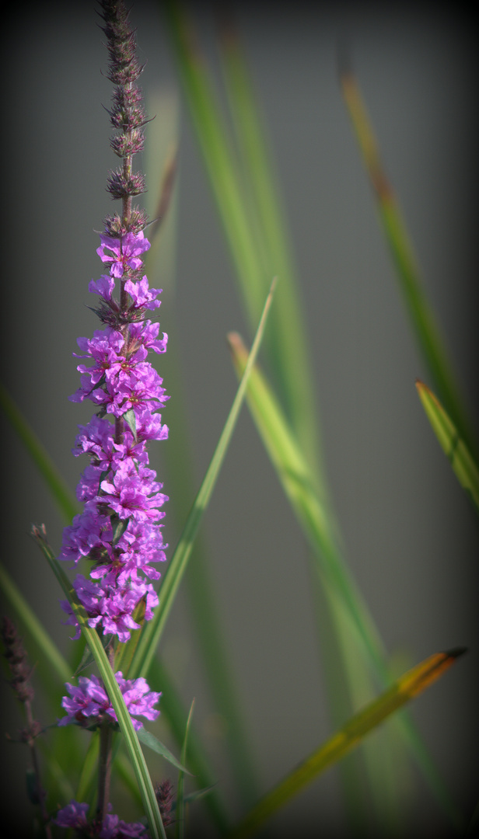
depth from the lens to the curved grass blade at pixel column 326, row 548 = 0.264m
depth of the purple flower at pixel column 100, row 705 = 0.179m
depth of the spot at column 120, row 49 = 0.178m
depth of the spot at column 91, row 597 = 0.179m
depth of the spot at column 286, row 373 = 0.291m
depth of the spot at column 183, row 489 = 0.324m
